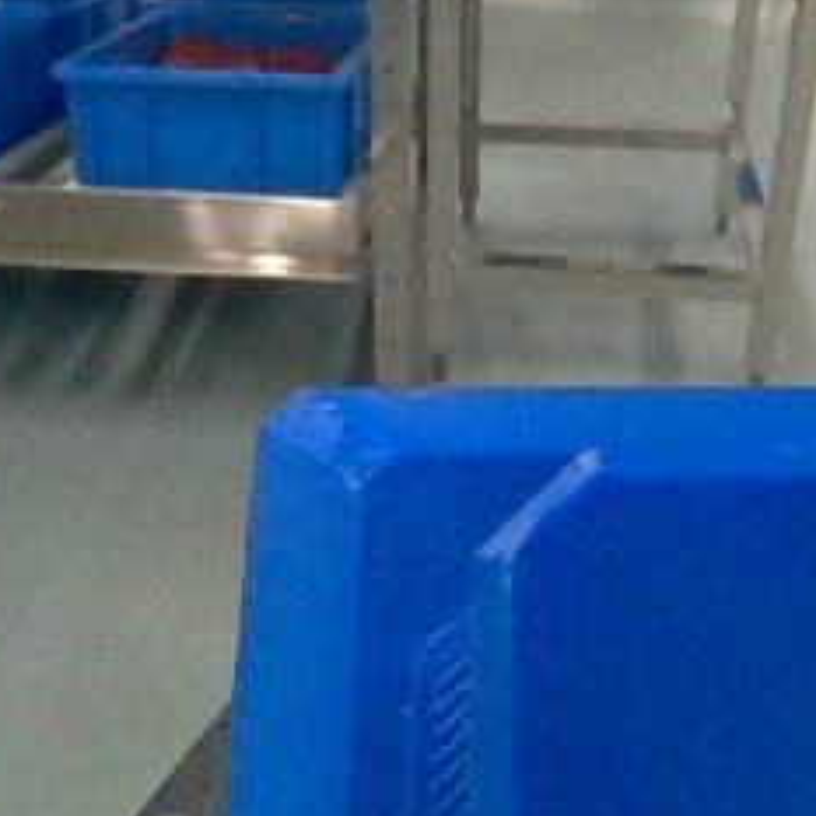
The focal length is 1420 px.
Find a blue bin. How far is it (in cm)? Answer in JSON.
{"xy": [155, 127], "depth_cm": 172.2}
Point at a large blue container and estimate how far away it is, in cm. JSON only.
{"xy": [726, 807], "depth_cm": 6.3}
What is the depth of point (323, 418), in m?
0.070
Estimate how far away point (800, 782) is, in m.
0.064
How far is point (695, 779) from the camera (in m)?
0.063
